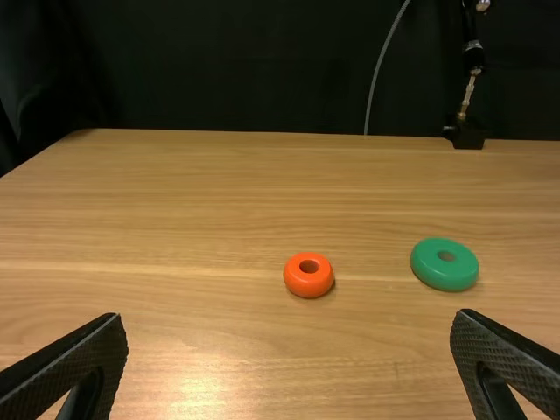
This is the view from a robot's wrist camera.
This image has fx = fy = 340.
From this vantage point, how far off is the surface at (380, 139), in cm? 59.0 centimetres
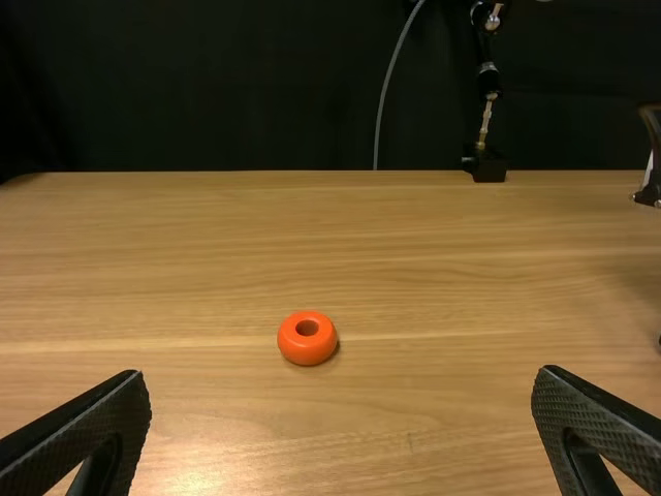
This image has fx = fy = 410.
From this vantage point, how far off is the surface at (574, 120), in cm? 70.9 centimetres
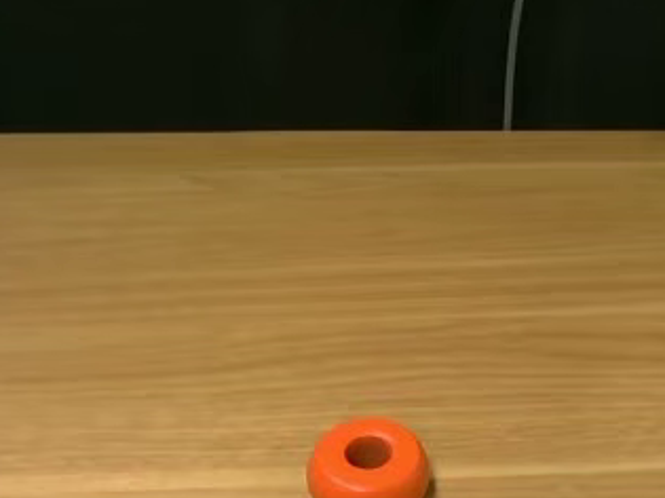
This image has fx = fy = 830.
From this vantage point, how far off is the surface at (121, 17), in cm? 67.9 centimetres
